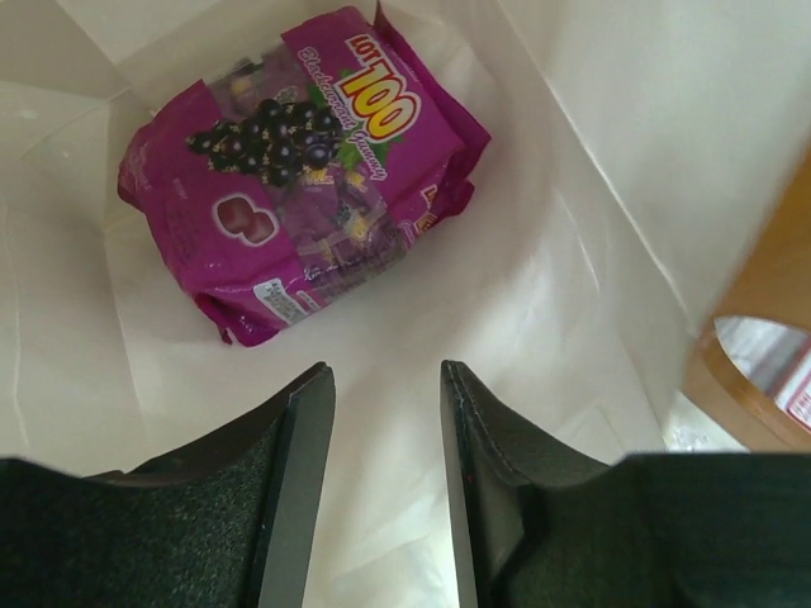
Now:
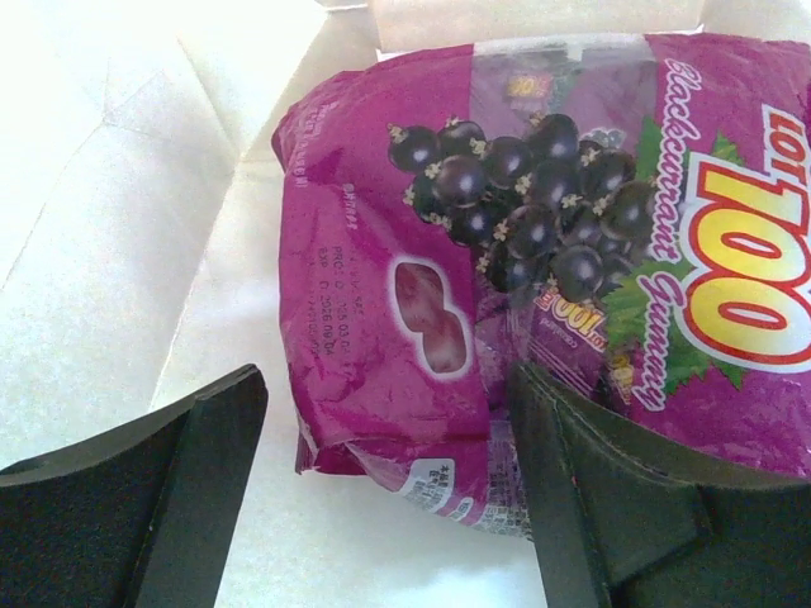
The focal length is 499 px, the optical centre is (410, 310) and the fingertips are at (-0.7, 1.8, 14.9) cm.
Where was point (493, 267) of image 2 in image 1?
[271, 178]
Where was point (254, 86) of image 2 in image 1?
[87, 172]
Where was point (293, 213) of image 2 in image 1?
[150, 206]
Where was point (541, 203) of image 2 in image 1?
[278, 137]
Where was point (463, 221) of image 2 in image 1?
[244, 163]
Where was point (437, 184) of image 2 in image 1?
[222, 152]
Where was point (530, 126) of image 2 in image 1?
[254, 108]
